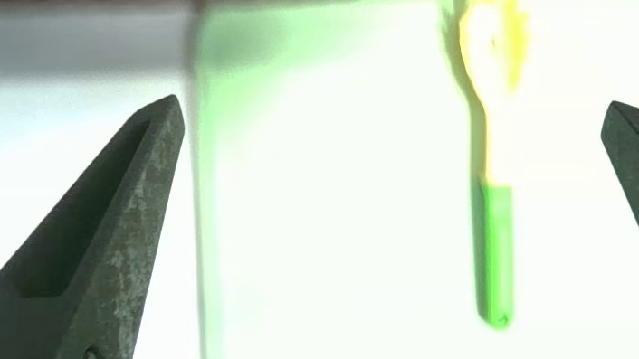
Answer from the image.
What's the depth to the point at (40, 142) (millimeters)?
Approx. 292 mm
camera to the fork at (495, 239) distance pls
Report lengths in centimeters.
Approx. 29.7 cm
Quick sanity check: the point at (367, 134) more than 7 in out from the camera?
Yes
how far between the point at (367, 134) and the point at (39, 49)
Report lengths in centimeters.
Approx. 16.9 cm
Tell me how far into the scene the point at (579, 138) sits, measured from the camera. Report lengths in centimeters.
Approx. 31.3 cm
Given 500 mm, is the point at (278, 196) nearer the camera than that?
Yes
